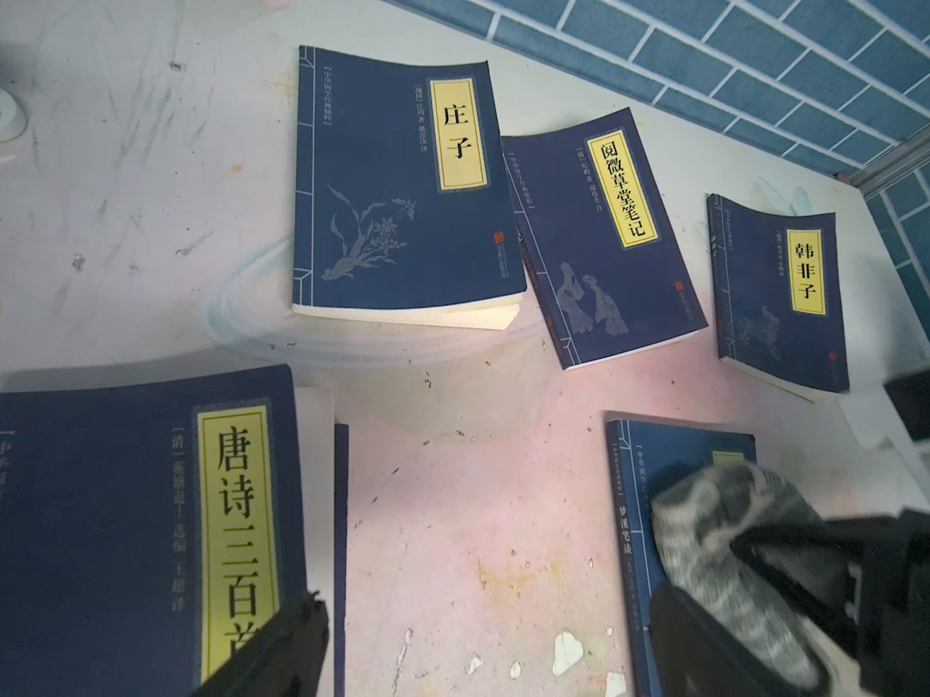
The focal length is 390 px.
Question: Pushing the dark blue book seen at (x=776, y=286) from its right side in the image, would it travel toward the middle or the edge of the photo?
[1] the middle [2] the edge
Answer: [1]

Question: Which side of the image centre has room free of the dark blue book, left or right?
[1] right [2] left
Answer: [2]

